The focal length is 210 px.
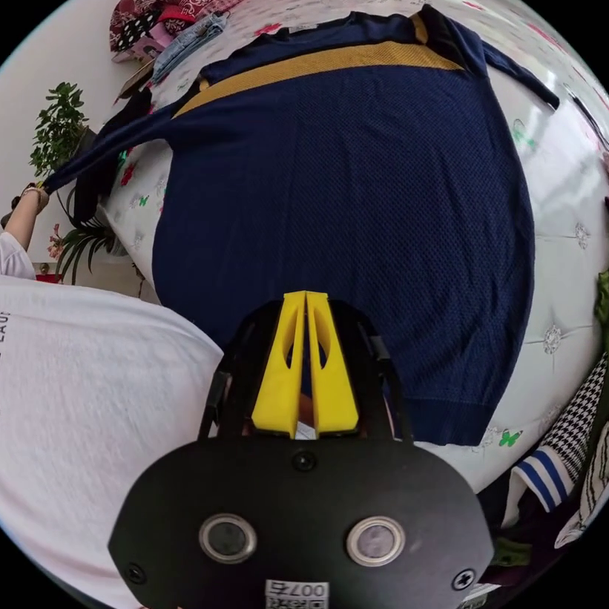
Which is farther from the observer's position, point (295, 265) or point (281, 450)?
point (295, 265)

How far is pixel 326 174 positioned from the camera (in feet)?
0.703

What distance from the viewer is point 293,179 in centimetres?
23.0

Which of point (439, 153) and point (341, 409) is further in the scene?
point (439, 153)

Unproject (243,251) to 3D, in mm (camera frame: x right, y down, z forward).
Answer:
(-80, -69, 262)

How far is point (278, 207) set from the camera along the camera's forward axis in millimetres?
240

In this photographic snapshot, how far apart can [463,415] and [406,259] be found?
7.42 inches

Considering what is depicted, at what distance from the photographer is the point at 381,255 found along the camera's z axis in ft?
0.668

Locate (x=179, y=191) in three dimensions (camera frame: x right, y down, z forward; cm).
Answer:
(-22.8, -20.8, 30.6)

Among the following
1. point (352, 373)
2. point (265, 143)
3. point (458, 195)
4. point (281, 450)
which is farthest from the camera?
point (265, 143)

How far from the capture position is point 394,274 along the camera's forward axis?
200 mm

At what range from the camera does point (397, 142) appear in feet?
0.598

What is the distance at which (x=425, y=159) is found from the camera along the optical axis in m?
0.175

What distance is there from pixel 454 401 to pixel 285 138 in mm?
385

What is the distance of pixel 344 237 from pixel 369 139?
0.129 metres

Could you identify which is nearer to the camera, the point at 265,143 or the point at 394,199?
the point at 394,199

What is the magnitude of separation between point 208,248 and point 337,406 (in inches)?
11.51

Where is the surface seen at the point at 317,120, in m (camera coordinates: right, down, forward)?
(0.020, -0.242, 0.210)

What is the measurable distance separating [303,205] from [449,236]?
0.166 m

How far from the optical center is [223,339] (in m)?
0.281

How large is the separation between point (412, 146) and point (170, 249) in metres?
0.400

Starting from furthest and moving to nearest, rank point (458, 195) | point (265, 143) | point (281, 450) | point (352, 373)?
1. point (265, 143)
2. point (458, 195)
3. point (352, 373)
4. point (281, 450)

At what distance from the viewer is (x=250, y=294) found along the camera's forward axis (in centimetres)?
26.0
